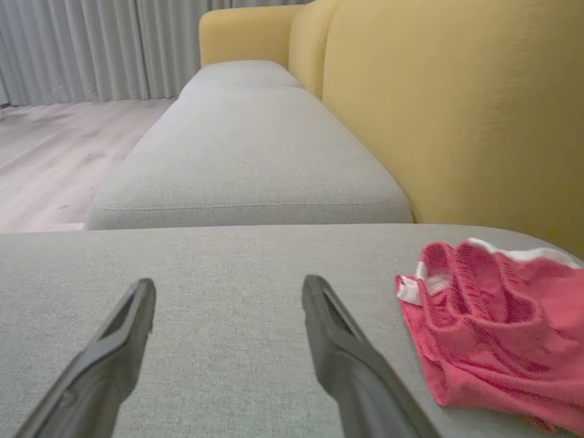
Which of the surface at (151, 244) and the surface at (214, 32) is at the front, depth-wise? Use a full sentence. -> Of the two, the surface at (151, 244) and the surface at (214, 32), the one nearest the camera is the surface at (151, 244).
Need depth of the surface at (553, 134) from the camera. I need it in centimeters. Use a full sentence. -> The camera is separated from the surface at (553, 134) by 51.8 cm.
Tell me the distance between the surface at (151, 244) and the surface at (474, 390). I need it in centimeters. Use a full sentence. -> Measured point to point, the surface at (151, 244) and the surface at (474, 390) are 31.0 cm apart.
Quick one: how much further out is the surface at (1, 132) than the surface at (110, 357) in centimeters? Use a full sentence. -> Relative to the surface at (110, 357), the surface at (1, 132) is further back by 232.8 cm.
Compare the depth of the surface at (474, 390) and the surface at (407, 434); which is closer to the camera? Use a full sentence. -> For the surface at (474, 390) versus the surface at (407, 434), closer to the camera is the surface at (407, 434).
